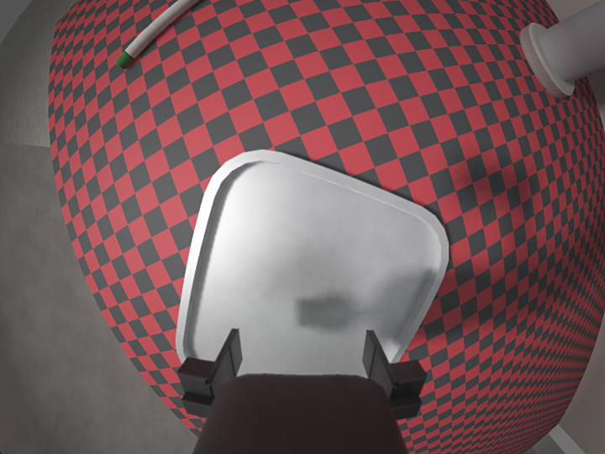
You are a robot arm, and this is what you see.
lateral and vertical TCP move to the tray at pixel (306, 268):
0.2cm to the right and 3.2cm up
the marker left or right of hand:
left
forward reach from the jaw tips to the marker:
3.4cm
the spot at pixel (537, 333) from gripper fingertips:
29.0cm
sideways move to the spot at pixel (446, 244):
9.5cm to the right
